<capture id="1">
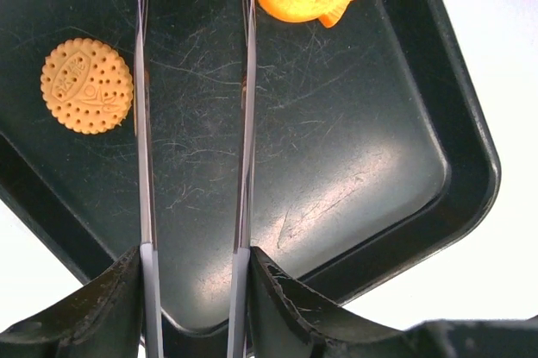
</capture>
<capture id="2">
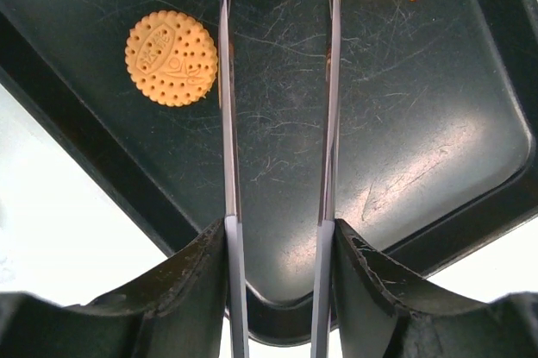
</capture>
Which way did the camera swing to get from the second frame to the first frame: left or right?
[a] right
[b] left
a
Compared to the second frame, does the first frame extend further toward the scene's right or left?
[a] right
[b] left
a
